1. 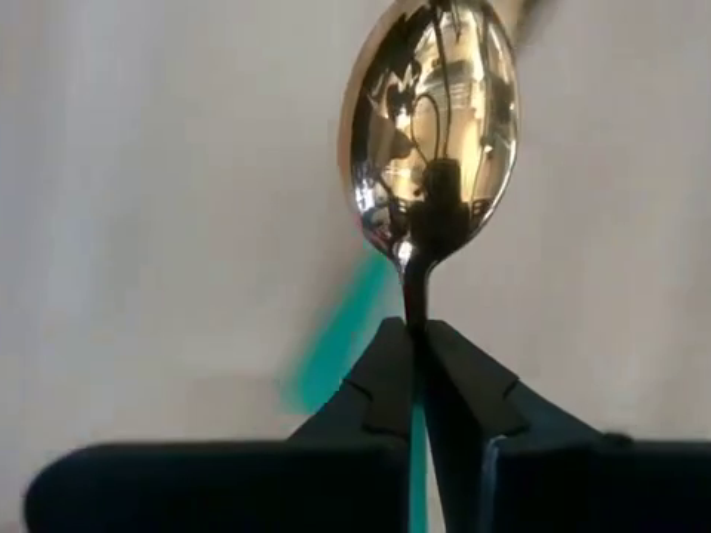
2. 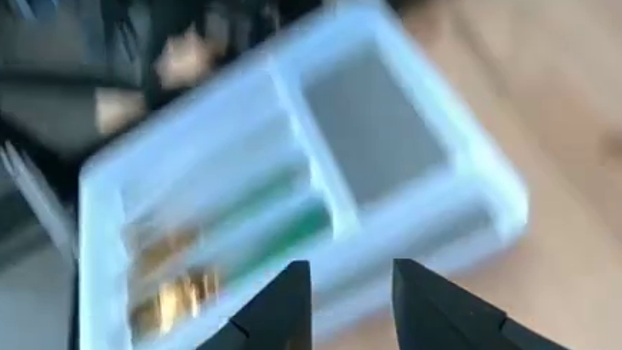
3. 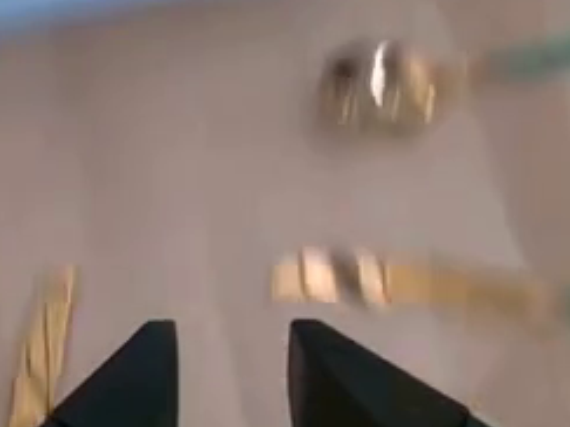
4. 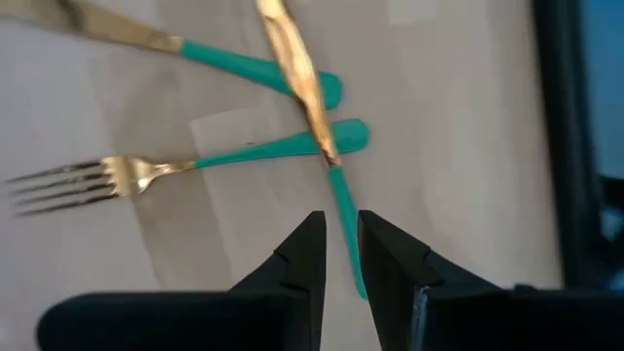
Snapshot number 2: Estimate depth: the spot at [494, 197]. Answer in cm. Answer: 33.7 centimetres
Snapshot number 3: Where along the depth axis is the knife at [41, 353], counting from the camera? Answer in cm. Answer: 30.7 centimetres
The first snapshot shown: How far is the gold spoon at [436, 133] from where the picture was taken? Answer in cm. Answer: 9.5 centimetres
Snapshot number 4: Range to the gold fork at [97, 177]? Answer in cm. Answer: 19.1 centimetres
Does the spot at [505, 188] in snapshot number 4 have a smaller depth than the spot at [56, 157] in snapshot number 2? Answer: Yes
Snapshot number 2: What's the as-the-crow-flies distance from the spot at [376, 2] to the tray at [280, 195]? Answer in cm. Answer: 22.0 centimetres
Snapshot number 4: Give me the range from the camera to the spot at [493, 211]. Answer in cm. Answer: 22.9 centimetres
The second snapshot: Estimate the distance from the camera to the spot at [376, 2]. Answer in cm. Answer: 47.9 centimetres
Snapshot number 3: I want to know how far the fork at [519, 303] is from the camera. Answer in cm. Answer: 35.5 centimetres
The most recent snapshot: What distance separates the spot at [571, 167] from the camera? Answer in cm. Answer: 22.1 centimetres
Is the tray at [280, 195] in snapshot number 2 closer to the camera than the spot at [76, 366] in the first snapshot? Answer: No
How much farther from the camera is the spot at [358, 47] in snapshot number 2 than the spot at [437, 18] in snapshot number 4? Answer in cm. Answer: 31.0 centimetres
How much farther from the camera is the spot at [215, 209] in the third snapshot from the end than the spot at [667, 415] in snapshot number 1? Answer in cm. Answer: 26.4 centimetres
